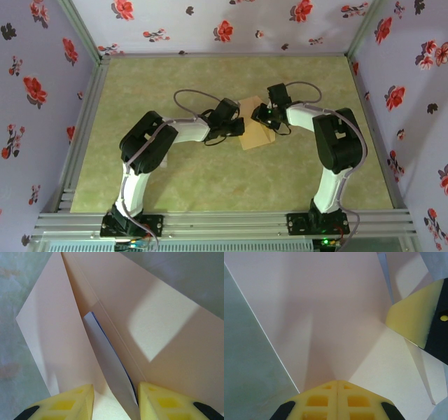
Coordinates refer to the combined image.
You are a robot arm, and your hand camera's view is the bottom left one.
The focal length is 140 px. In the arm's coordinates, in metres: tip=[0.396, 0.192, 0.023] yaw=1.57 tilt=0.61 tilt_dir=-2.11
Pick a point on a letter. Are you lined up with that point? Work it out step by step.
Letter: pixel (105, 357)
Going straight down, the gripper lands at: (119, 385)
Error right in the image ≈ -0.011 m
Error up in the image ≈ 0.020 m
Image right, in the arm's axes = (cos(yaw), sin(yaw)) = (cos(1.57), sin(1.57)) = (0.001, 1.000)
Image up, in the arm's axes = (-sin(yaw), cos(yaw)) = (-1.000, 0.001)
Move = error right × image right + error up × image up = -0.011 × (0.001, 1.000) + 0.020 × (-1.000, 0.001) = (-0.020, -0.011) m
Goal = tip + move = (0.396, 0.192) + (-0.020, -0.011) = (0.376, 0.181) m
Length of the move = √((-0.020)² + (-0.011)²) = 0.023 m
Lined up (within 0.02 m)? 0.023 ≥ 0.02, so no
